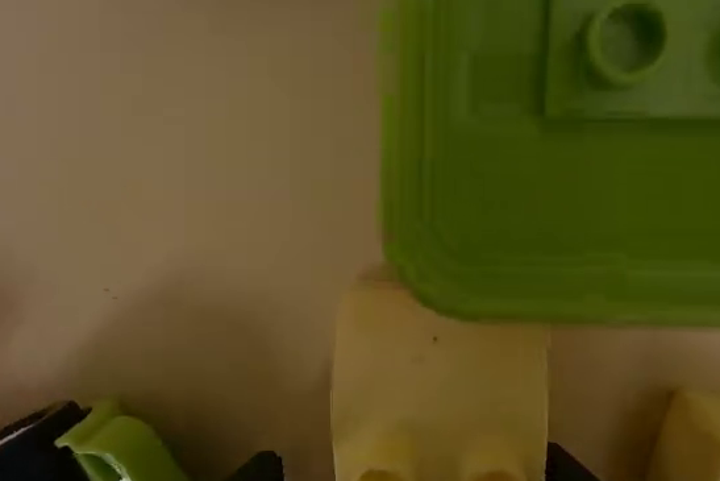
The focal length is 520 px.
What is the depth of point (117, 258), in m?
0.10
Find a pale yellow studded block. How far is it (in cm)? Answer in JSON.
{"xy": [440, 405], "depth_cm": 7.4}
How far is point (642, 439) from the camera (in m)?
0.10
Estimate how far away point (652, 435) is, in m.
0.10
